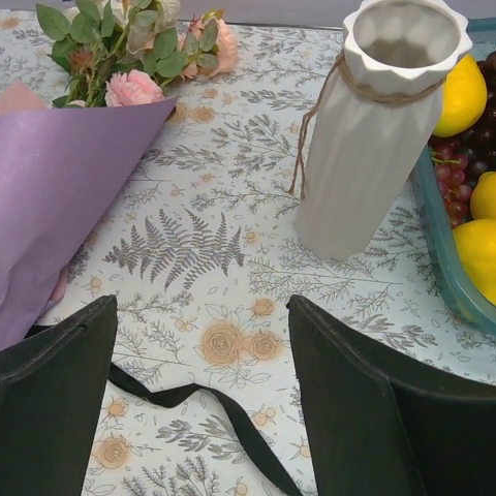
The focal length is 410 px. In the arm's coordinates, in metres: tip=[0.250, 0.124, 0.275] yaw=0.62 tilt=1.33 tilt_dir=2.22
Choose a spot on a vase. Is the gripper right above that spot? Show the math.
Vase: pixel (403, 45)
Going straight down, the gripper lands at: (234, 395)
Offset right in the picture ≈ 0.125 m
Offset up in the picture ≈ 0.187 m
Picture right, in the arm's axes = (cos(yaw), sin(yaw)) = (cos(0.62), sin(0.62)) = (0.814, 0.581)
Picture up, in the arm's axes = (-sin(yaw), cos(yaw)) = (-0.581, 0.814)
Move = offset right · picture right + offset up · picture up = 0.125 · (0.814, 0.581) + 0.187 · (-0.581, 0.814) = (-0.007, 0.225) m
New position = tip + move = (0.250, 0.124) + (-0.007, 0.225) = (0.243, 0.349) m
Length of the move = √((-0.007)² + 0.225²) = 0.225 m
Lined up (within 0.02 m)? 0.225 ≥ 0.02, so no
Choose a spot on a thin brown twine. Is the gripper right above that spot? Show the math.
Thin brown twine: pixel (392, 100)
Going straight down, the gripper lands at: (234, 395)
Offset right in the picture ≈ 0.107 m
Offset up in the picture ≈ 0.138 m
Picture right, in the arm's axes = (cos(yaw), sin(yaw)) = (cos(0.62), sin(0.62)) = (0.814, 0.581)
Picture up, in the arm's axes = (-sin(yaw), cos(yaw)) = (-0.581, 0.814)
Move = offset right · picture right + offset up · picture up = 0.107 · (0.814, 0.581) + 0.138 · (-0.581, 0.814) = (0.007, 0.174) m
New position = tip + move = (0.250, 0.124) + (0.007, 0.174) = (0.257, 0.298) m
Length of the move = √(0.007² + 0.174²) = 0.174 m
Lined up (within 0.02 m)? 0.174 ≥ 0.02, so no
